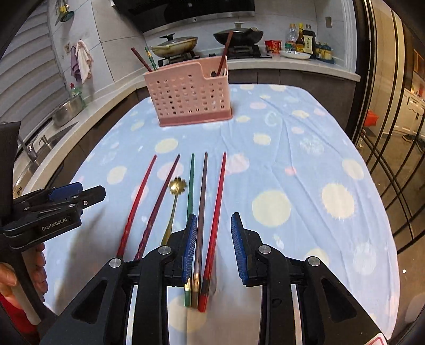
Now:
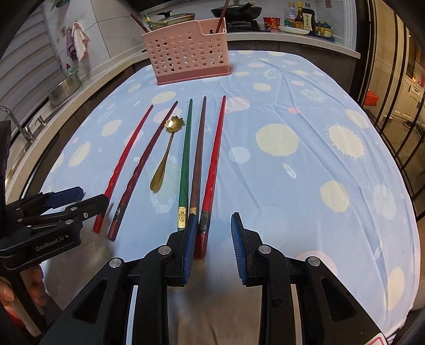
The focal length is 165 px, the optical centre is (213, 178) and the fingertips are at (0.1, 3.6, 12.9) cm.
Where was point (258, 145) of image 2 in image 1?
[254, 216]
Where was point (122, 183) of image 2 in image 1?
[132, 244]
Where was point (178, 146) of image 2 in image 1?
[181, 211]
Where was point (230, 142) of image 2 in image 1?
[228, 211]
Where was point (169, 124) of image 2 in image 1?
[172, 186]
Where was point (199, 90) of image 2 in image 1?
[200, 141]
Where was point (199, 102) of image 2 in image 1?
[200, 159]
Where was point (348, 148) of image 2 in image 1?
[338, 209]
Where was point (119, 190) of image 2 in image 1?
[129, 253]
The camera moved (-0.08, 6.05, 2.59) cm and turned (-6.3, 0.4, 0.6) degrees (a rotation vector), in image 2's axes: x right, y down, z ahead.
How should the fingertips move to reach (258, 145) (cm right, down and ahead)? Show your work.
Same point in image 1: (254, 216)
Lens distortion: small
Without the rotation = (254, 216) rotated by (6.3, -0.4, -0.6) degrees = (252, 197)
Shift in y = 197 - 145 = 52 px
Pixels from centre = 197 - 178 = 19 px
Depth = (focal length · move down - pixels from centre · move ahead) / shift = (165 · 6.05 - 19 · 2.59) / 52 = (998.25 - 49.21) / 52 = 949.04 / 52 = 18.3 cm
Right of the camera ≈ 5.1 cm
Down from the camera ≈ -3.8 cm
From the fingertips = (right, down, depth) - fingertips = (5.1, -3.8, 18.3) - (0.1, 3.6, 12.9) = (5.0, -7.4, 5.4) cm
If I closed now, would that point be between the fingertips? no
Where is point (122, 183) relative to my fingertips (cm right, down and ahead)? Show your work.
Same point in image 1: (132, 244)
Lens distortion: too large to triangulate
Depth by eye ≈ 17.6 cm
Right of the camera ≈ -10.9 cm
Down from the camera ≈ 0.6 cm
From the fingertips = (right, down, depth) - fingertips = (-10.9, 0.6, 17.6) - (0.1, 3.6, 12.9) = (-11.0, -3.0, 4.7) cm
If I closed now, would that point be between the fingertips? no
